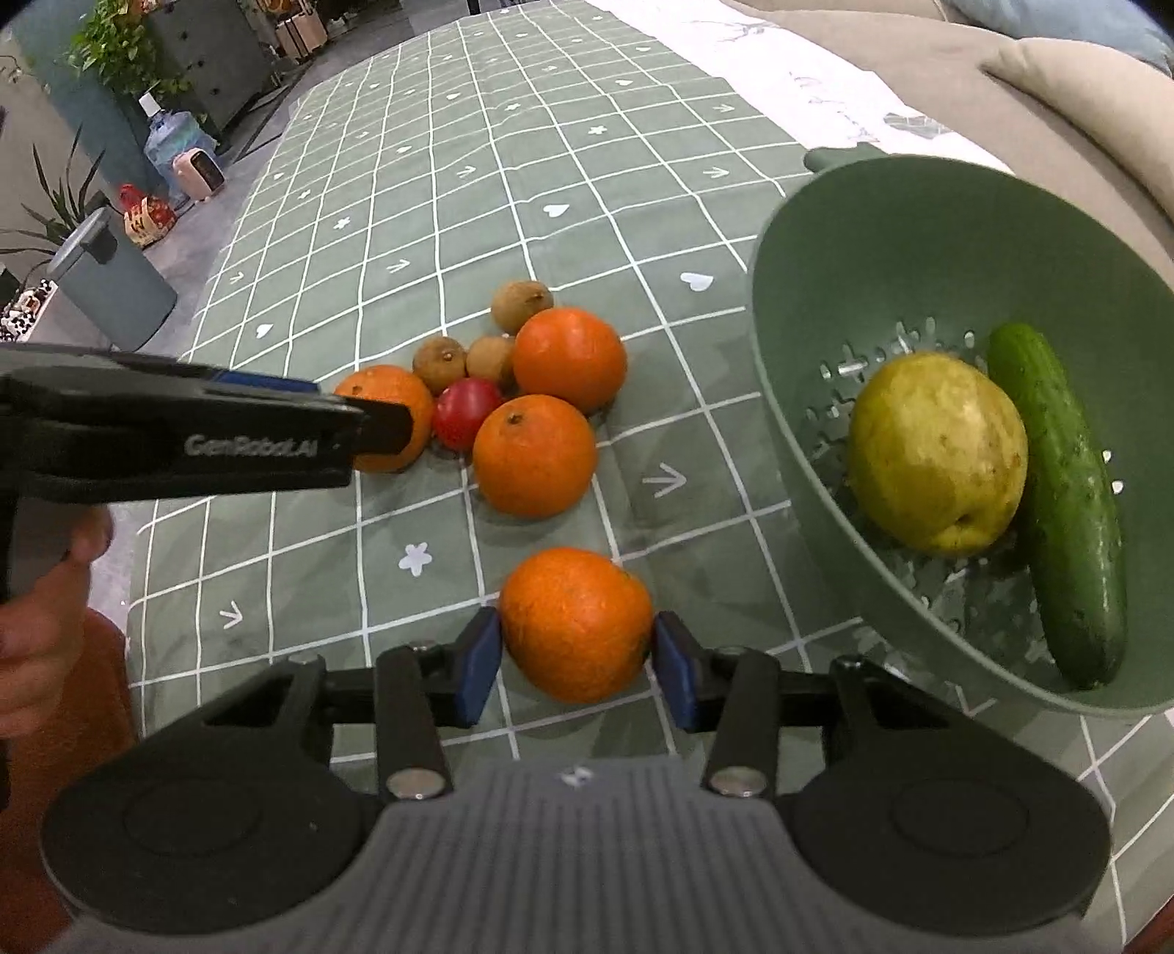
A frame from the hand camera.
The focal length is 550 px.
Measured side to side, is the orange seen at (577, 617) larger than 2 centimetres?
yes
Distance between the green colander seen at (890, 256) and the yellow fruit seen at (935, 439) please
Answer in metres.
about 0.095 metres
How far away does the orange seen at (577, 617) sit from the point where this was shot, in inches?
about 4.8 inches
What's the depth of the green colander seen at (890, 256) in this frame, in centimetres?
about 17.3 centimetres
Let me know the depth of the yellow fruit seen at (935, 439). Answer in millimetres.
about 124 millimetres
